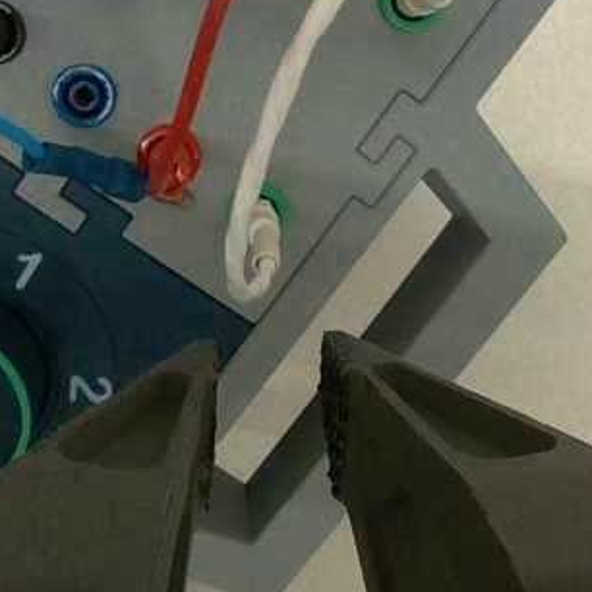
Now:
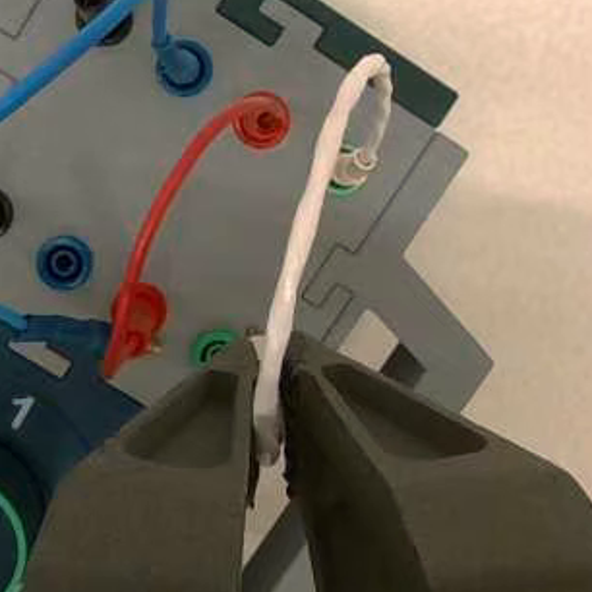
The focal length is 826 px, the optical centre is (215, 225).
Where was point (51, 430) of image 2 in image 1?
[60, 293]
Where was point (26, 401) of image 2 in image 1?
[33, 258]
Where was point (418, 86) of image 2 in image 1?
out of view
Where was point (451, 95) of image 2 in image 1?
out of view
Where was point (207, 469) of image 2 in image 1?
on the gripper
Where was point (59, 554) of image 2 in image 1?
on the gripper
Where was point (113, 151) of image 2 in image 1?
out of view
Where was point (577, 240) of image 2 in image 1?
out of view
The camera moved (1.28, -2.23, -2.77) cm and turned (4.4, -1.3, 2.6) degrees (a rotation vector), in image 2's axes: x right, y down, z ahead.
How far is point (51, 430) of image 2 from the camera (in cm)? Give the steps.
In image 1: (60, 293)
Lens distortion: small
With the camera's turn undone = (60, 293) rotated by (-4.4, 1.3, -2.6) degrees = (83, 364)
Shift in y = 364 - 430 = -66 px
Pixels from centre = 364 - 225 = 139 px
Depth = (focal length * move down - pixels from centre * move ahead) / shift = (826 * (-2.23) - 139 * (-2.77)) / (-66) = (-1841.98 - (-385.03)) / (-66) = -1456.95 / (-66) = 22.1 cm
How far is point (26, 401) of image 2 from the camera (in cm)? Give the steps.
In image 1: (33, 258)
Lens distortion: small
With the camera's turn undone = (33, 258) rotated by (-4.4, 1.3, -2.6) degrees = (55, 329)
Shift in y = 329 - 401 = -72 px
Pixels from centre = 329 - 225 = 104 px
Depth = (focal length * move down - pixels from centre * move ahead) / shift = (826 * (-2.23) - 104 * (-2.77)) / (-72) = (-1841.98 - (-288.08)) / (-72) = -1553.9 / (-72) = 21.6 cm
